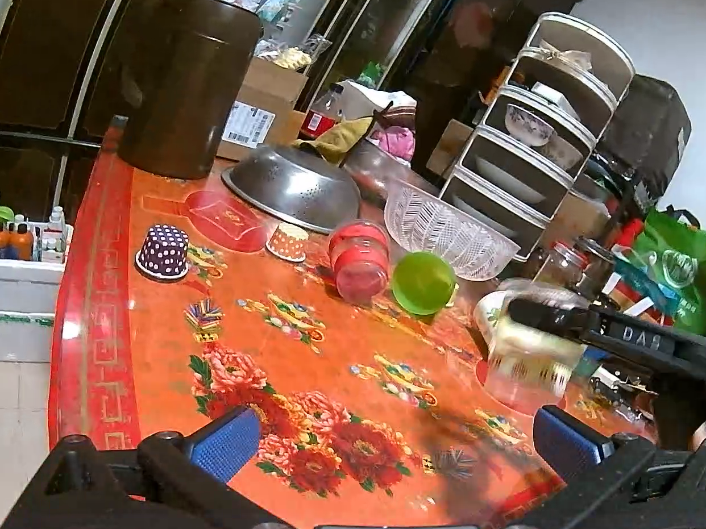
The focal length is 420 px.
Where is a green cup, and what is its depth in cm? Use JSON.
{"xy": [422, 282], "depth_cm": 49.2}
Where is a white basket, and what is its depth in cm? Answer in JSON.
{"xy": [425, 223], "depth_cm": 60.5}
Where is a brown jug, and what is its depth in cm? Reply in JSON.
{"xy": [185, 71], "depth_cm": 44.0}
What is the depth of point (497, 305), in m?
0.511
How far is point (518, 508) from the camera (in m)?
0.297
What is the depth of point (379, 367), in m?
0.375
